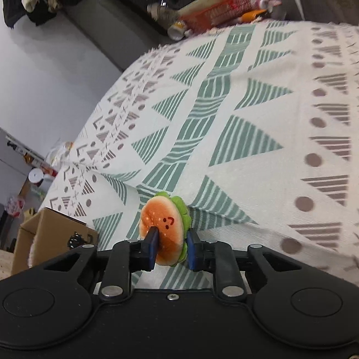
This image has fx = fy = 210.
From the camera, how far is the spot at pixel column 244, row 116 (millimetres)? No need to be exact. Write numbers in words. two hundred twenty-three millimetres
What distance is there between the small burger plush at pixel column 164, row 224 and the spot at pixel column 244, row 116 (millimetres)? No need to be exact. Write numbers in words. one hundred fifty-nine millimetres
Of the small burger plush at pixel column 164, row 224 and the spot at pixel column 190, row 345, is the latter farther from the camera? no
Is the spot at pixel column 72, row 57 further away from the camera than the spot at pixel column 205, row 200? yes
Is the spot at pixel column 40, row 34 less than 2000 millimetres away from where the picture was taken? yes
